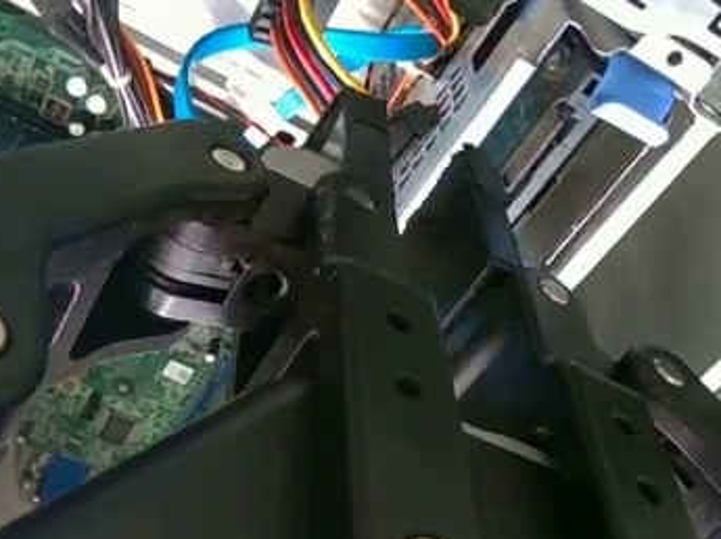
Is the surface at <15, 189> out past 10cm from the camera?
No.
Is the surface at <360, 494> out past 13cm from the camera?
No.
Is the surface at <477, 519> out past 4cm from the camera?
Yes.
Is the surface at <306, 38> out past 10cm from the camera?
Yes.
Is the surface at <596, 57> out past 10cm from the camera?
Yes.
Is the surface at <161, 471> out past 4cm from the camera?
Yes.
